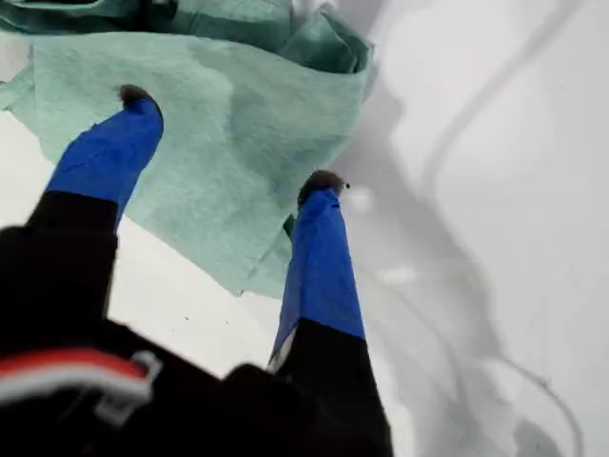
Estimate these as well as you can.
- depth of the spot at (497, 419): 27.2 cm
- the spot at (372, 191) camera distance: 22.1 cm
- camera depth of the spot at (538, 160): 18.4 cm
- the spot at (425, 195) depth (from camera): 21.1 cm
- the spot at (372, 191) to the spot at (472, 297) straight line: 7.4 cm
